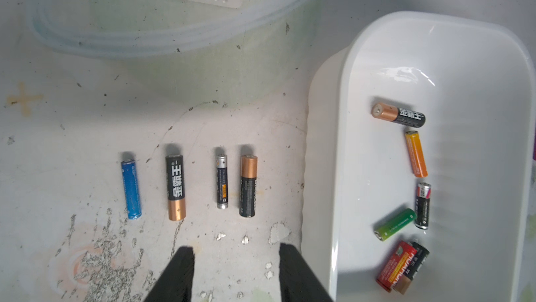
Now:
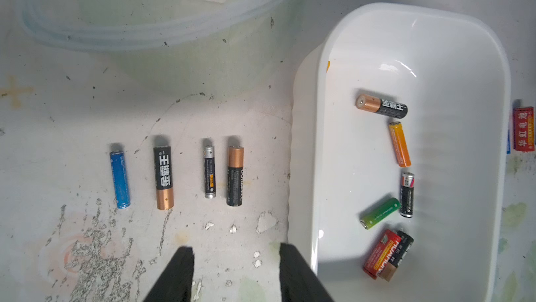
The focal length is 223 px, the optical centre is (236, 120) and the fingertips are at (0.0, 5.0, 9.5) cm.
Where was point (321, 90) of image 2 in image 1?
[344, 102]
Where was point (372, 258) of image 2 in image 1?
[386, 270]
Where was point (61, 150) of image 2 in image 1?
[71, 158]
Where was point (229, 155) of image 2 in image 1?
[242, 165]
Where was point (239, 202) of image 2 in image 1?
[252, 213]
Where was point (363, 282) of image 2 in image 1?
[376, 294]
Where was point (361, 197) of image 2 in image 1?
[376, 208]
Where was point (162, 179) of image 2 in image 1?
[174, 189]
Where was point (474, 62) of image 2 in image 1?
[499, 72]
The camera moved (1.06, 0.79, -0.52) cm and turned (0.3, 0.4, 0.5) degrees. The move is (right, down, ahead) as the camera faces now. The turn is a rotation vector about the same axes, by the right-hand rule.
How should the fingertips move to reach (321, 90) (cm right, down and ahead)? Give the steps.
Match in image 1: (344, 102)
Lens distortion: small
With the camera's turn undone = (344, 102) rotated by (-0.3, -0.4, -0.5) degrees = (342, 102)
Disparity in x = 342 - 321 = 21 px
Pixels from centre = 342 - 236 = 106 px
Depth = (focal length * move right - pixels from centre * move ahead) / disparity = (223 * 1.06 - 106 * (-0.52)) / 21 = (236.38 - (-55.12)) / 21 = 291.5 / 21 = 13.9 cm
Right of the camera = (x - centre x) * depth / focal length = (321 - 236) * 13.9 / 223 = 5.3 cm
Down from the camera = (y - centre y) * depth / focal length = (90 - 120) * 13.9 / 223 = -1.9 cm
From the fingertips = (right, down, depth) - fingertips = (5.3, -1.9, 13.9) - (0.0, 5.0, 9.5) = (5.3, -6.9, 4.4) cm
Would the fingertips close on that exact spot? no
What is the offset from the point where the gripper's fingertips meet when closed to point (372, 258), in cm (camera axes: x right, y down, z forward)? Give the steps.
Match in image 1: (386, 270)
Lens distortion: small
With the camera's turn undone = (386, 270) rotated by (-0.3, -0.4, -0.5) degrees = (386, 270)
Disparity in x = 386 - 372 = 14 px
Pixels from centre = 386 - 236 = 150 px
Depth = (focal length * move right - pixels from centre * move ahead) / disparity = (223 * 1.06 - 150 * (-0.52)) / 14 = (236.38 - (-78)) / 14 = 314.38 / 14 = 22.5 cm
Right of the camera ≈ 13.8 cm
Down from the camera ≈ 13.0 cm
From the fingertips = (right, down, depth) - fingertips = (13.8, 13.0, 22.5) - (0.0, 5.0, 9.5) = (13.8, 8.0, 13.0) cm
Would the fingertips close on that exact spot? no
